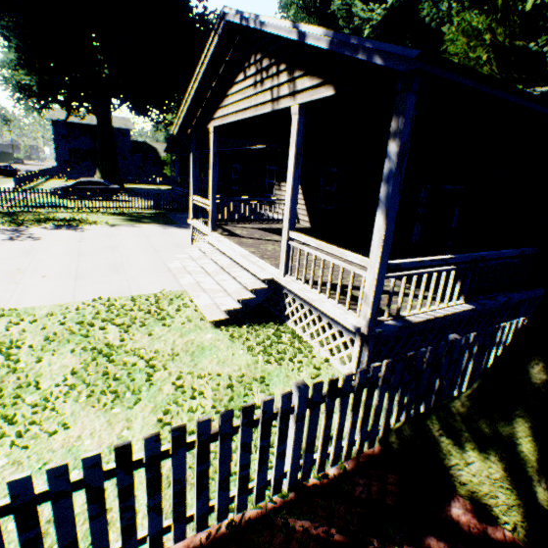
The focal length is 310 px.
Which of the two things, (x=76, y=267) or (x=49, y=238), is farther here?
(x=49, y=238)

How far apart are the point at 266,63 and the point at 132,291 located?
630 cm

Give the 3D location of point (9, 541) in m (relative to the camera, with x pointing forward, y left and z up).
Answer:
(2.78, 2.29, -2.31)

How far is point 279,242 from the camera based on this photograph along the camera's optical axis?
10533 mm

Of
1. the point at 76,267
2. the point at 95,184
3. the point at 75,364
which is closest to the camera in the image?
the point at 75,364

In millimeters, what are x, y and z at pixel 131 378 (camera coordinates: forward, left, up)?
(4834, 2166, -1595)

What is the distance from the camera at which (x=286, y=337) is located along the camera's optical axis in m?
6.49

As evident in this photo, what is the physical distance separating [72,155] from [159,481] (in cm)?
5559

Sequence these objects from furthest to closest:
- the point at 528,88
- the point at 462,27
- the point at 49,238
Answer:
the point at 462,27
the point at 49,238
the point at 528,88

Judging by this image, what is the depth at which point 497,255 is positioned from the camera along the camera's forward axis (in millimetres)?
6162

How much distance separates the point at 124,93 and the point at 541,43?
109ft

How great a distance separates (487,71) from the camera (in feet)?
43.1

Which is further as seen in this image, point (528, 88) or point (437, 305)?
point (528, 88)

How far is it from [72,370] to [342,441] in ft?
13.7

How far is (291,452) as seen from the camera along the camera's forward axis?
3208 millimetres

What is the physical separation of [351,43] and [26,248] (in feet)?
40.2

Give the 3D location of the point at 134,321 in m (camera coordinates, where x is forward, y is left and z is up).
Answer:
(6.51, 2.88, -0.97)

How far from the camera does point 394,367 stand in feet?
12.0

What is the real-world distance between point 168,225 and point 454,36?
1687 centimetres

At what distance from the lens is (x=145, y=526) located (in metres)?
2.98

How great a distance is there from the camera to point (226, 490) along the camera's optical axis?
2.92 m

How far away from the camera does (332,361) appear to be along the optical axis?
5694mm

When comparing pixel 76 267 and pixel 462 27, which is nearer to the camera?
pixel 76 267
